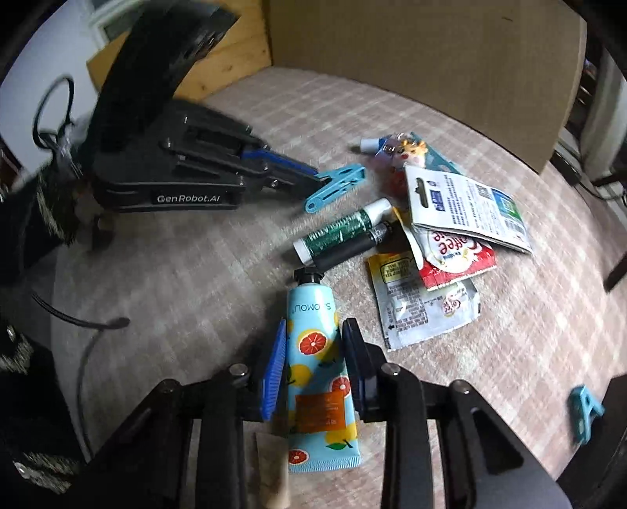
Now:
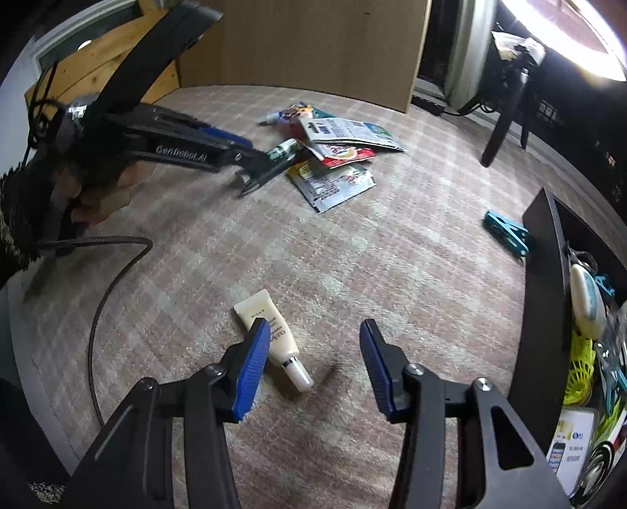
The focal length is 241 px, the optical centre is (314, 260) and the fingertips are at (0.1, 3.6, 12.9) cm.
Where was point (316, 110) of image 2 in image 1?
[431, 151]
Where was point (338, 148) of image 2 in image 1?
[449, 245]
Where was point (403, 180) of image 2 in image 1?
[516, 313]
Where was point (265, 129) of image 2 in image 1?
[356, 159]
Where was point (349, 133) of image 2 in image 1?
[471, 216]
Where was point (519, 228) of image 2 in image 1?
[597, 408]
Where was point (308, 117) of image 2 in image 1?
[418, 165]
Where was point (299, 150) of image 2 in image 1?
[392, 223]
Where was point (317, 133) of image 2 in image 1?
[426, 208]
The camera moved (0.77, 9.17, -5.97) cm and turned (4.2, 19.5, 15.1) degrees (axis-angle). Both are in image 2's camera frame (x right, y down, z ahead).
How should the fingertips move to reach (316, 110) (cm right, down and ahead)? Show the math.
Same point in image 1: (431, 151)
Lens distortion: too large to triangulate
Estimated depth ≈ 25.2 cm
Right of the camera ≈ 0.3 cm
Down from the camera ≈ -18.3 cm
Offset = (right, down, depth) − fingertips = (0.3, -18.3, 25.2) − (0.1, 3.6, 12.9) = (0.2, -21.9, 12.3) cm
Between the fingers? no
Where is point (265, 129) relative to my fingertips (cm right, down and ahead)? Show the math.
Same point in image 1: (356, 159)
Lens distortion: too large to triangulate
Estimated depth ≈ 26.6 cm
Right of the camera ≈ -6.2 cm
Down from the camera ≈ -16.6 cm
Offset = (right, down, depth) − fingertips = (-6.2, -16.6, 26.6) − (0.1, 3.6, 12.9) = (-6.3, -20.2, 13.7) cm
Between the fingers? no
